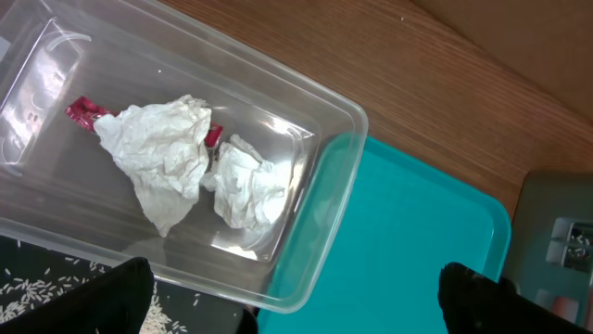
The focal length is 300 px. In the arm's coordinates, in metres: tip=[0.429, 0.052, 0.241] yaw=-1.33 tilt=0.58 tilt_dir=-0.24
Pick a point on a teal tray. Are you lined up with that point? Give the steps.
Teal tray: at (422, 223)
Spot straight below the gripper: (233, 212)
Error right in the image ≈ 0.251 m
Error up in the image ≈ -0.022 m
Image right, in the arm's axes = (cos(yaw), sin(yaw)) = (cos(-1.33), sin(-1.33)) = (0.238, -0.971)
Image up, in the arm's axes = (-sin(yaw), cos(yaw)) = (0.971, 0.238)
Move = error right × image right + error up × image up = 0.251 × (0.238, -0.971) + (-0.022) × (0.971, 0.238) = (0.038, -0.249) m
Goal = tip + move = (0.429, 0.052) + (0.038, -0.249) = (0.467, -0.197) m
Length of the move = √(0.038² + (-0.249)²) = 0.252 m
Lined up (within 0.02 m)? 0.252 ≥ 0.02, so no
